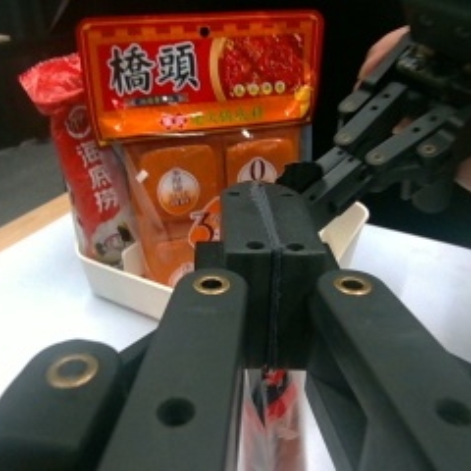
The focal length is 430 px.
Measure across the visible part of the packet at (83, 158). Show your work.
True span ≈ 16.8 cm
Edge pixels: (49, 62), (120, 261)
Span in the image = √((120 - 49)² + (261 - 62)²) = 211 px
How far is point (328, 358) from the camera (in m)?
0.077
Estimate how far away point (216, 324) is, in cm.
6.7
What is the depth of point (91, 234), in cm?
35.7
